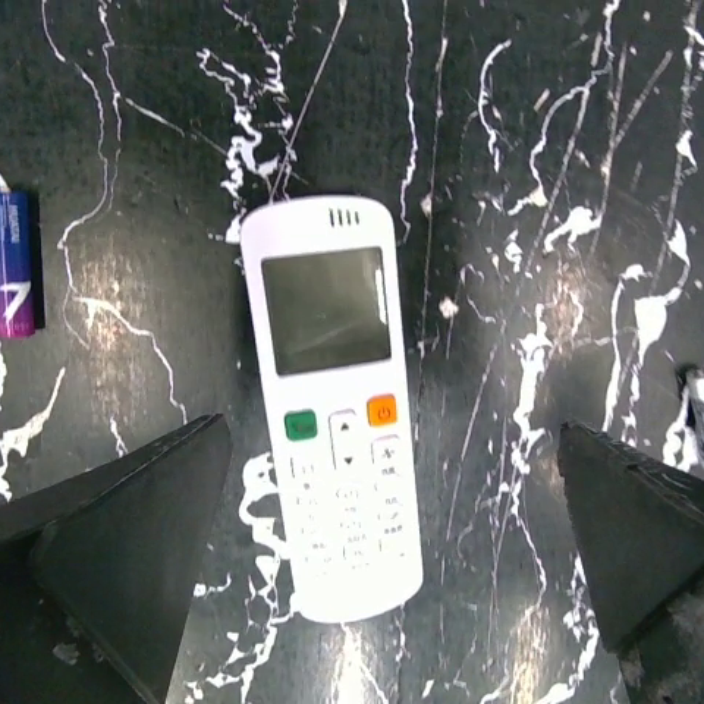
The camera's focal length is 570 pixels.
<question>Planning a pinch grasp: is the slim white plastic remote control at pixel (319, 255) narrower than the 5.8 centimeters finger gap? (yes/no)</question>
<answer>Yes</answer>
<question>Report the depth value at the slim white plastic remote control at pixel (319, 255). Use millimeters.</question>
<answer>169 millimeters</answer>
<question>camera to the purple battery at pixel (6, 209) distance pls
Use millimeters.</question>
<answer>164 millimeters</answer>
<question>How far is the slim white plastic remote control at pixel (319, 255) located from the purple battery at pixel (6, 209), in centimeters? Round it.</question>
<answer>9 centimeters</answer>
